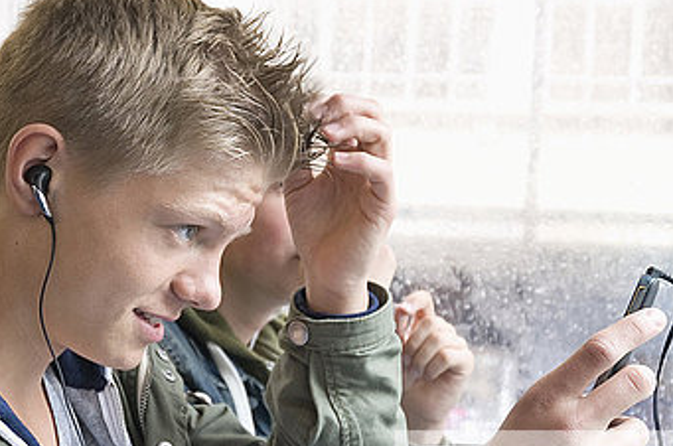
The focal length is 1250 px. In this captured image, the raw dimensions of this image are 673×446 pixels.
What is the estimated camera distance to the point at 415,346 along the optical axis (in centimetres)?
182

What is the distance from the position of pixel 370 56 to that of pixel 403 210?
0.31 meters

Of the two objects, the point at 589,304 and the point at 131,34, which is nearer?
the point at 131,34

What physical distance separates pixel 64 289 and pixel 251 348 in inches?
34.7

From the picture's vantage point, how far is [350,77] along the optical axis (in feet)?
8.11

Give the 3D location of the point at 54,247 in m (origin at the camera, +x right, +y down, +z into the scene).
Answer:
(-0.25, 0.02, 1.12)

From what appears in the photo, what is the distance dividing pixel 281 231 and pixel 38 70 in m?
0.75

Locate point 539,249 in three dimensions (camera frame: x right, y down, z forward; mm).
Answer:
(400, 53, 2492)

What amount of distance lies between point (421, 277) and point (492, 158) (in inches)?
10.8

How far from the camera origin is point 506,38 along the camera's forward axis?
8.00ft

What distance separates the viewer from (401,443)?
4.68 feet

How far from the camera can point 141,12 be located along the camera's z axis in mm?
1172

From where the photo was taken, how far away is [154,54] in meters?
1.15

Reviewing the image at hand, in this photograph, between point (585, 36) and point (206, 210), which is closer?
point (206, 210)

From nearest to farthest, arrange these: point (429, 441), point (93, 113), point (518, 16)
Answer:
point (93, 113)
point (429, 441)
point (518, 16)

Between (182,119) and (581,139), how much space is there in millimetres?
1450

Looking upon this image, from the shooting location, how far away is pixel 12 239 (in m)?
1.15

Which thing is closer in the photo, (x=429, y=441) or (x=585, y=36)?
(x=429, y=441)

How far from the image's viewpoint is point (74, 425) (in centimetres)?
132

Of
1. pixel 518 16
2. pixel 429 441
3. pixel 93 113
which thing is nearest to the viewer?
pixel 93 113

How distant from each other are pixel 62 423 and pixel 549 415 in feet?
1.75

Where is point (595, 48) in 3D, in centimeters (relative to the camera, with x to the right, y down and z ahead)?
(49, -33, 243)

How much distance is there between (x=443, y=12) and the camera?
2.43 meters
